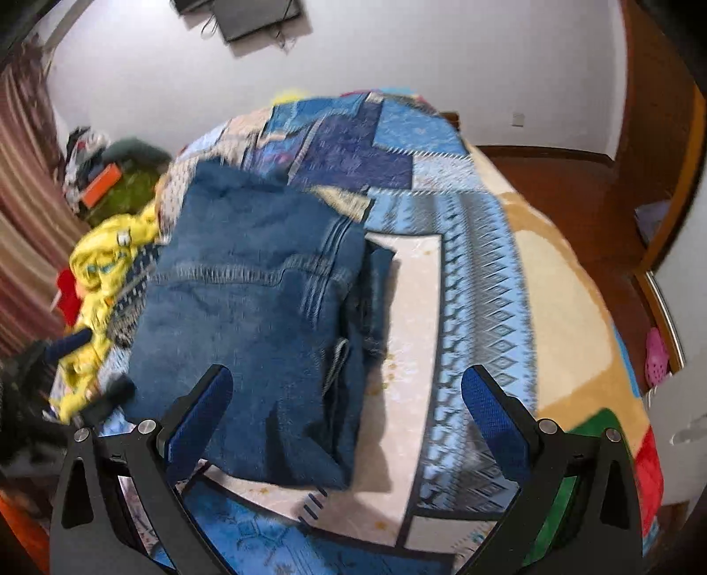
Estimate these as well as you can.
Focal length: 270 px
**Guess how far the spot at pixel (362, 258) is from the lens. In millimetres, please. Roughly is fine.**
237

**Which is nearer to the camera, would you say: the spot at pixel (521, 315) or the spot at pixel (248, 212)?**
spot at pixel (521, 315)

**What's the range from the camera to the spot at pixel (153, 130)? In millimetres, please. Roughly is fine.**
1130

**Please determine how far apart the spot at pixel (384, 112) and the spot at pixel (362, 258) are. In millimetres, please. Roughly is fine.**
482

